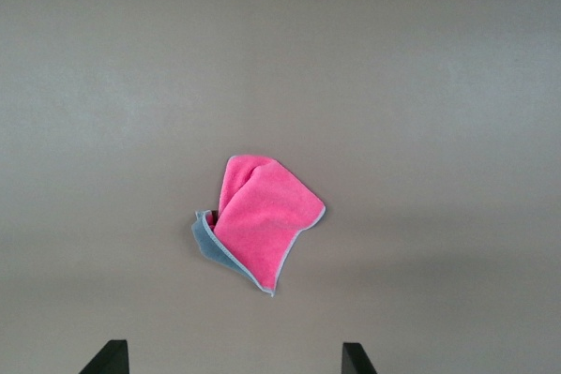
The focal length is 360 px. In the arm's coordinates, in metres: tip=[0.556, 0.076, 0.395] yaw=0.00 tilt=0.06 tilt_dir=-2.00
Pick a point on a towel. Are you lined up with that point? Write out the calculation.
Towel: pixel (265, 206)
Going straight down, the gripper lands at: (259, 214)
Offset right in the image ≈ 0.010 m
Offset up in the image ≈ 0.011 m
Image right, in the arm's axes = (cos(yaw), sin(yaw)) = (cos(0.00), sin(0.00)) = (1.000, 0.000)
Image up, in the arm's axes = (-sin(yaw), cos(yaw)) = (0.000, 1.000)
Move = offset right · image right + offset up · image up = 0.010 · (1.000, 0.000) + 0.011 · (0.000, 1.000) = (0.010, 0.011) m
New position = tip + move = (0.556, 0.076) + (0.010, 0.011) = (0.566, 0.087) m
Length of the move = √(0.010² + 0.011²) = 0.015 m
Lined up (within 0.02 m)? 0.015 < 0.02, so yes
